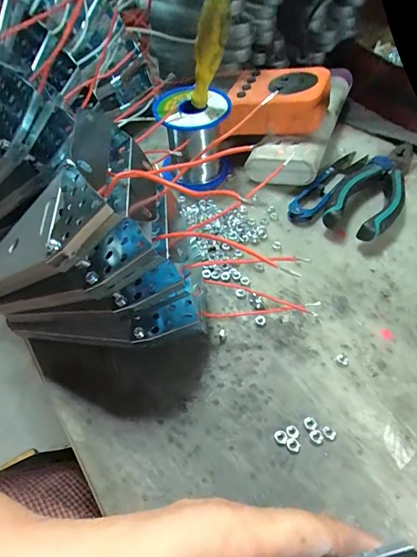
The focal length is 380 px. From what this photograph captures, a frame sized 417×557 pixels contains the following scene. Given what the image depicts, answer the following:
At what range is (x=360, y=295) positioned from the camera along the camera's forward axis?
0.278 meters

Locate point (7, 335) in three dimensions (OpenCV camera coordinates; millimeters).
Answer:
(-546, 156, 1033)

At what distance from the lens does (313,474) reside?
206mm

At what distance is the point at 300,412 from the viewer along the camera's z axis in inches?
8.89

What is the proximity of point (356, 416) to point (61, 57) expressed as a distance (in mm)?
334

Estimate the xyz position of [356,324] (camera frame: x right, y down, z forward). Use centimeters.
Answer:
(10.0, 3.1, 26.2)

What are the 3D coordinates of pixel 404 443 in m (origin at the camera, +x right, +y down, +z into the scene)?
(0.109, 0.092, 0.214)

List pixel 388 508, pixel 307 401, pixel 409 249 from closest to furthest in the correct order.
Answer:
pixel 388 508 → pixel 307 401 → pixel 409 249

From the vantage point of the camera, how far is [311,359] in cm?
24.6

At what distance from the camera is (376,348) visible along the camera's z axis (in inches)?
9.85

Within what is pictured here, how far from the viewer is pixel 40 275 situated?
0.192m

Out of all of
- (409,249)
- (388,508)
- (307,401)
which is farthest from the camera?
(409,249)

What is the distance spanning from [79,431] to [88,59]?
0.314 metres

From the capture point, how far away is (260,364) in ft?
0.806

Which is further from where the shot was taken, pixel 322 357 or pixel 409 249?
pixel 409 249

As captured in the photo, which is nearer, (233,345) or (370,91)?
(233,345)

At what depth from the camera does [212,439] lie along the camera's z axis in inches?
8.64

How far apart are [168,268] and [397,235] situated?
0.205 metres

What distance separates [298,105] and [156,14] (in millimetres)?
191

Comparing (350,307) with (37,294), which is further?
(350,307)

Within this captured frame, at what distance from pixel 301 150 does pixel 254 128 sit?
0.152 ft

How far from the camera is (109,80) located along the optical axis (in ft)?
1.222

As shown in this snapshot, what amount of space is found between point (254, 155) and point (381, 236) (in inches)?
5.03
